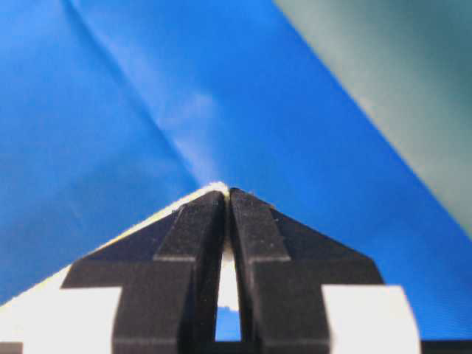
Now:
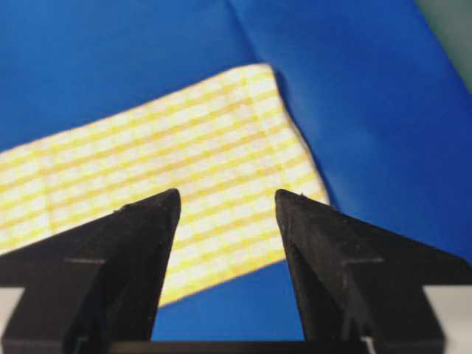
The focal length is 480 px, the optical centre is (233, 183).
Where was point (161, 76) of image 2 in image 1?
out of view
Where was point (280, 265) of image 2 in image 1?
hidden
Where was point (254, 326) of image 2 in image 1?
hidden
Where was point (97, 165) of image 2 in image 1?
out of view
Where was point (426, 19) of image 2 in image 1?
out of view
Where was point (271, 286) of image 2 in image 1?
hidden
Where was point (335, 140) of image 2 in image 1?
[178, 104]
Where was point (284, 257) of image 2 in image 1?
hidden
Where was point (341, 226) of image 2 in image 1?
on the gripper
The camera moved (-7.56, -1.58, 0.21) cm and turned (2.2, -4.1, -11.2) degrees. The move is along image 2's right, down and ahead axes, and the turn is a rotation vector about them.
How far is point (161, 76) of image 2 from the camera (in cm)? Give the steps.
In image 1: out of view, so can't triangulate
Depth by eye ≈ 35.9 cm
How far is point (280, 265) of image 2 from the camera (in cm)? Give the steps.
In image 1: hidden, so can't triangulate
Depth by eye ≈ 30.2 cm
